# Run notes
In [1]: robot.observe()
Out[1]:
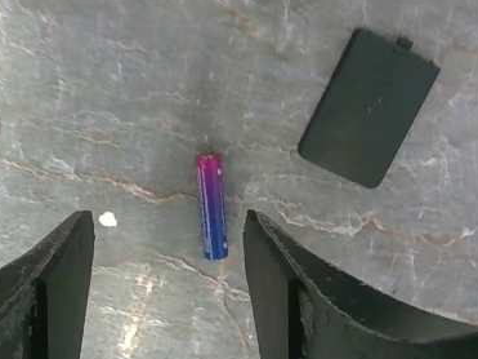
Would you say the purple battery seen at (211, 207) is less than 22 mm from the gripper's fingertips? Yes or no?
No.
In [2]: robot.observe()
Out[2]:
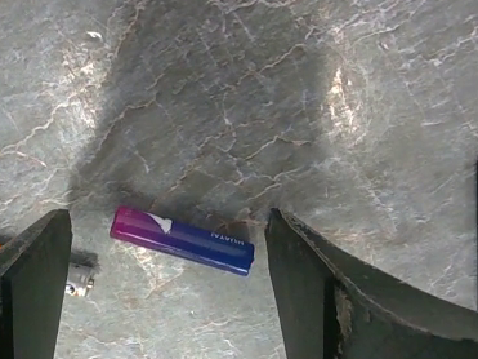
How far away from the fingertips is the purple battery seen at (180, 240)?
7 mm.
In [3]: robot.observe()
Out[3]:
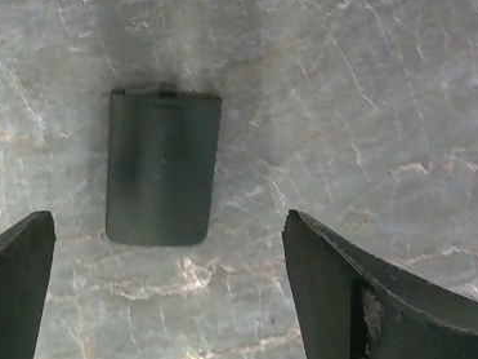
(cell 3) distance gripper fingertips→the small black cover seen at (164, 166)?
33 mm.
